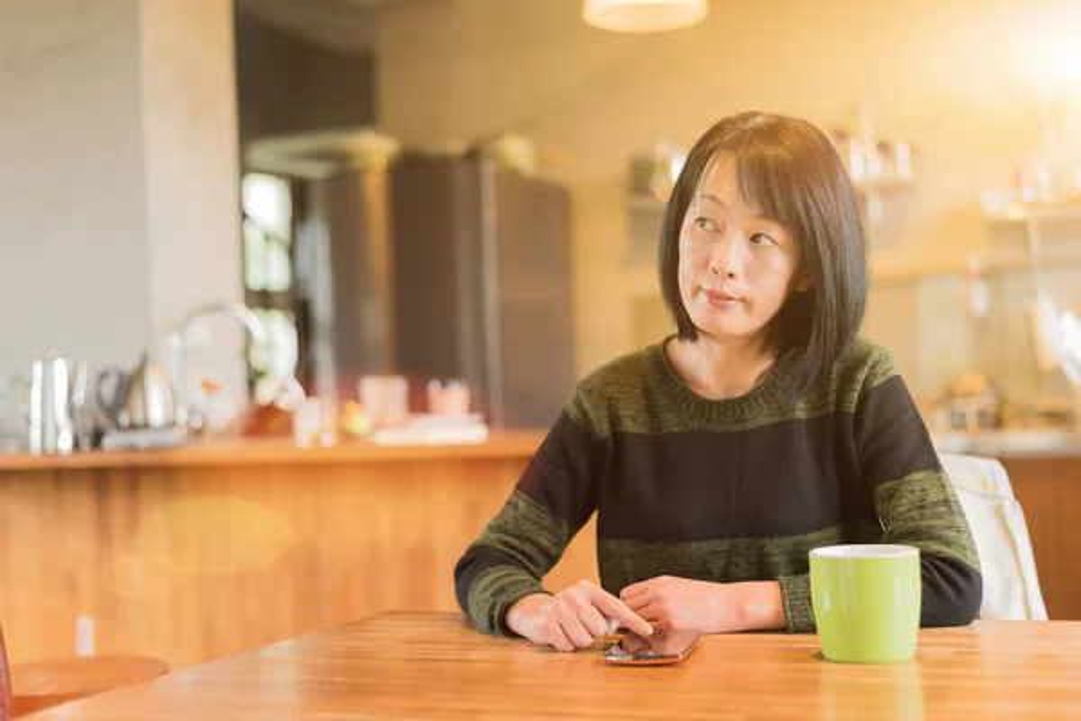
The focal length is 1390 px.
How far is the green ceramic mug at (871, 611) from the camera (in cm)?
110.4
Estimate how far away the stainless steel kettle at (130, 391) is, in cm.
360.2
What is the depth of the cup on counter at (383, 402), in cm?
428.1
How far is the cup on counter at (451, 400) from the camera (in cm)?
420.7
